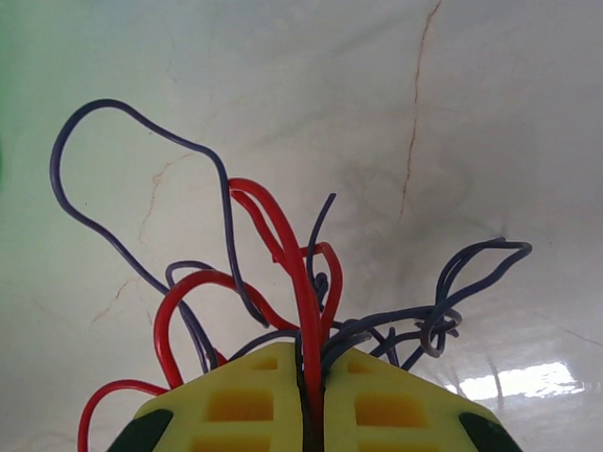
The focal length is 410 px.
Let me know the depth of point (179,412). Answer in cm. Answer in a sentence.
The estimated depth of point (179,412) from the camera is 6.4 centimetres.
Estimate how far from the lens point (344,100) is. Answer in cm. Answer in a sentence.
The camera sees point (344,100) at a depth of 13.7 centimetres.
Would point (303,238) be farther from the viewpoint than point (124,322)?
nope
